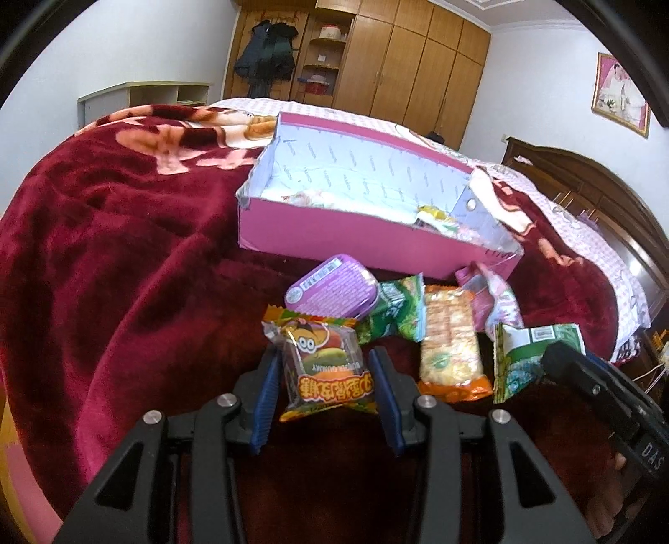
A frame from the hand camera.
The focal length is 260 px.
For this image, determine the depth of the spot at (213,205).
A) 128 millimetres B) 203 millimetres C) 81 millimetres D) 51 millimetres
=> B
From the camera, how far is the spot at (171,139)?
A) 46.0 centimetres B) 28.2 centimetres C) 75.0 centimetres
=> B
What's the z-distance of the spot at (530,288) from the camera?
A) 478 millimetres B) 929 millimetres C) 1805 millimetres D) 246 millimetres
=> D
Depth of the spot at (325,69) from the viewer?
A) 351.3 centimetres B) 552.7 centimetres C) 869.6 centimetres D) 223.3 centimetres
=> D
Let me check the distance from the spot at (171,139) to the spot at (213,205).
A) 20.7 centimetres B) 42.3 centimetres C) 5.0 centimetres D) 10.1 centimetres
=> A
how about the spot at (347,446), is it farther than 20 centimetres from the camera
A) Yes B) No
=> B
